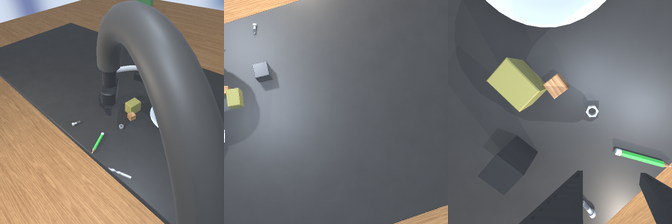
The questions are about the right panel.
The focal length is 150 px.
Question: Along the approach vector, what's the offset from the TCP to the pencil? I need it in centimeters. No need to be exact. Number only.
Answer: 9

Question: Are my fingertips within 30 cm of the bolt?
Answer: yes

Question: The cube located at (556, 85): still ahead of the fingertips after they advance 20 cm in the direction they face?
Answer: no

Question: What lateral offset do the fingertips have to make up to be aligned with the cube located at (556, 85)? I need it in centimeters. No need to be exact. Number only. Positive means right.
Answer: -6

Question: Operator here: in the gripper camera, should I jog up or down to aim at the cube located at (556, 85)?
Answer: up

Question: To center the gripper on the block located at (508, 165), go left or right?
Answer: left

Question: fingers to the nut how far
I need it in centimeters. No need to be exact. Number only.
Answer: 10

